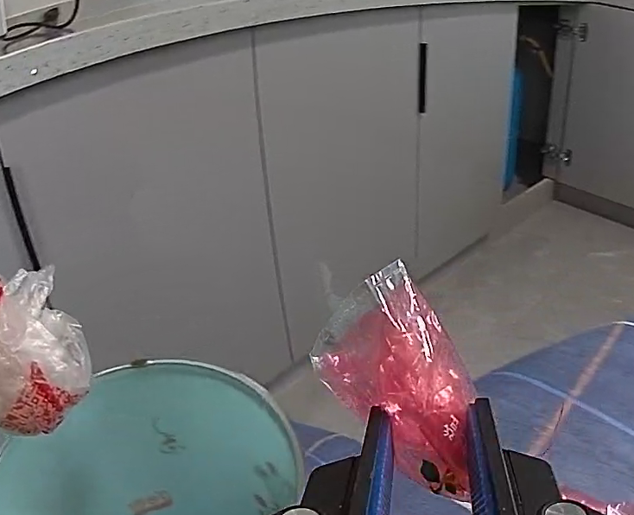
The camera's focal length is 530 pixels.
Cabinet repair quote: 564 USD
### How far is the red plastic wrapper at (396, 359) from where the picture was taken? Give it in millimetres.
128 mm

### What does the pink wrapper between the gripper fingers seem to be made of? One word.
Plastic

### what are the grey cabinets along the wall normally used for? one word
Storage

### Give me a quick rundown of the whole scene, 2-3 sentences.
A gripper is holding a shiny, see-through pink wrapper in front of a row of grey cabinets, one of which is open on the right. At the lower left there's a round teal surface with a crumpled clear bag with red print near it. Blue patterned fabric covers the lower right, with a pale floor behind it.

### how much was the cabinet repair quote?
564 USD

